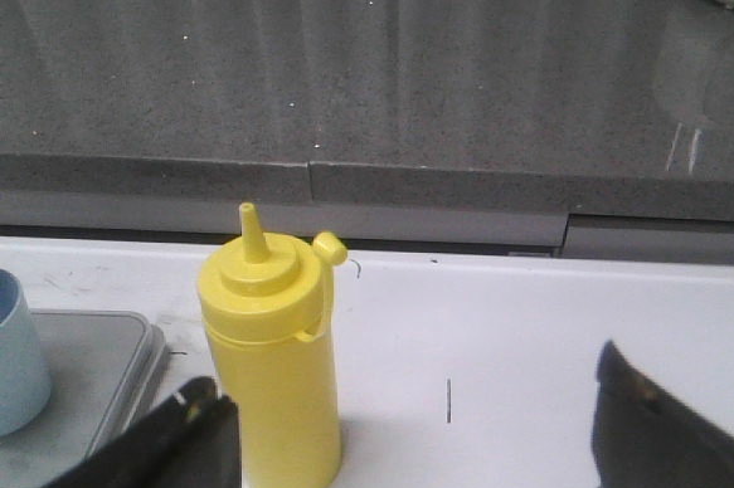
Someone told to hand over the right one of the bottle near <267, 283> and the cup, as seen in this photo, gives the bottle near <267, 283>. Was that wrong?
no
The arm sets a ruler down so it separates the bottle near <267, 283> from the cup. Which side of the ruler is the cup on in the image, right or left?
left
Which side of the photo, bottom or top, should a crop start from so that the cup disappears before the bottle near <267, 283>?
bottom
